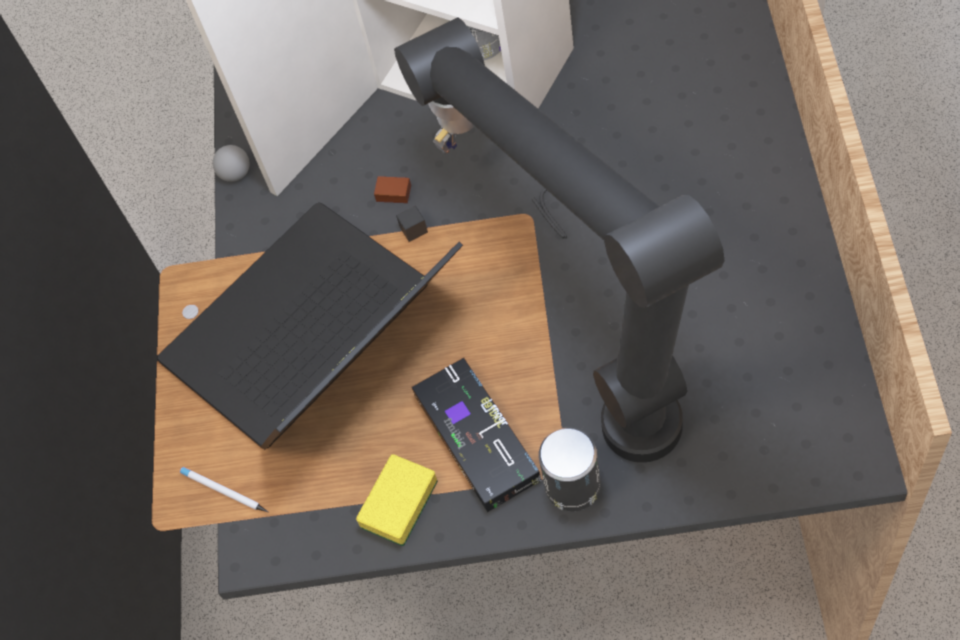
<question>From the block at (392, 189), how far is the box at (476, 434)? Measure in feet.</question>
<answer>Around 1.5 ft.</answer>
<question>What's the depth to the block at (392, 189)? Measure in feet.</question>
<answer>Somewhere near 6.9 ft.</answer>
<question>Ranking the point at (788, 329) and the point at (207, 169) by distance from the camera, which comes out farther?</question>
<answer>The point at (207, 169) is deeper.</answer>
<question>Measure how far the point at (664, 210) and the ball at (230, 163) are from each other. Measure in feet.</question>
<answer>approx 3.1 ft</answer>
<question>What distance is there between the point at (597, 551) and the point at (868, 67)? Measure in feet.</question>
<answer>Straight line: 4.5 ft.</answer>
<question>distance camera the box at (476, 434)
Measure in feet.</question>
<answer>About 6.1 ft from the camera.</answer>
<question>Say which is more distant from the camera: the point at (664, 210) or the ball at (230, 163).</question>
<answer>The ball at (230, 163), I'd say.</answer>
